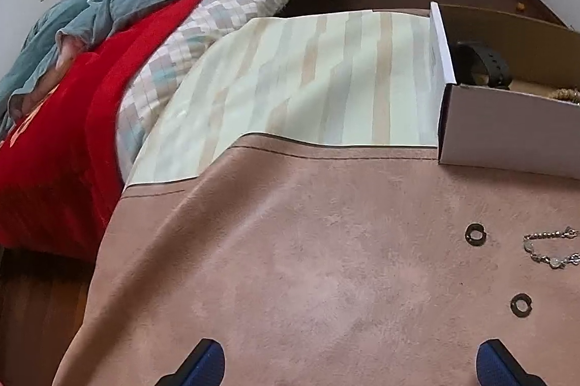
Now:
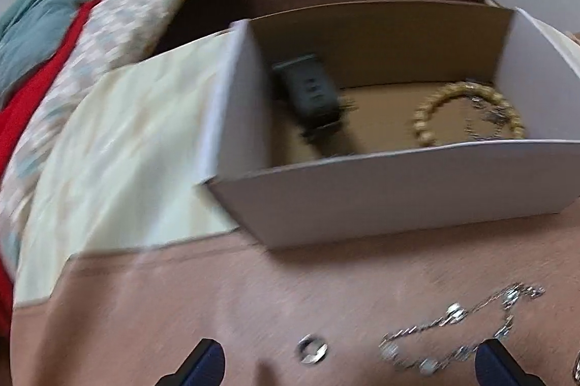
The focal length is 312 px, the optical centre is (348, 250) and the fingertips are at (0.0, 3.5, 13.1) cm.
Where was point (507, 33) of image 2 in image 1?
out of view
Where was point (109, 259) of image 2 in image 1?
[287, 146]
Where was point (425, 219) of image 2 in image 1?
[553, 164]
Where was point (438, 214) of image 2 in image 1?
[562, 162]
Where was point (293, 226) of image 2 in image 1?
[476, 143]
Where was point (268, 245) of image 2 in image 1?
[440, 160]
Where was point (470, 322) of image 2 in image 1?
[578, 240]
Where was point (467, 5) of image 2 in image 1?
[577, 32]
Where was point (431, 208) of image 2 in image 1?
[560, 155]
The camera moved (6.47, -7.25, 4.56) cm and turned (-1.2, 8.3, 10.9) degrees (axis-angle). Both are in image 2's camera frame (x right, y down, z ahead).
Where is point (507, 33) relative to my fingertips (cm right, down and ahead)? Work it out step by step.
Same point in image 1: out of view, so can't triangulate
Depth by eye ≈ 15.3 cm
Right of the camera ≈ 10.8 cm
Down from the camera ≈ -14.7 cm
From the fingertips = (right, down, depth) − fingertips = (10.8, -14.7, 15.3) − (0.0, 3.5, 13.1) = (10.8, -18.2, 2.2) cm
Between the fingers? no
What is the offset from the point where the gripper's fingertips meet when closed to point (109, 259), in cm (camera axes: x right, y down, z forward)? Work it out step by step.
Same point in image 1: (287, 146)
Lens distortion: too large to triangulate
Depth by eye ≈ 15.6 cm
Right of the camera ≈ -15.2 cm
Down from the camera ≈ 0.5 cm
From the fingertips = (right, down, depth) − fingertips = (-15.2, 0.5, 15.6) − (0.0, 3.5, 13.1) = (-15.2, -3.0, 2.5) cm
Between the fingers? no
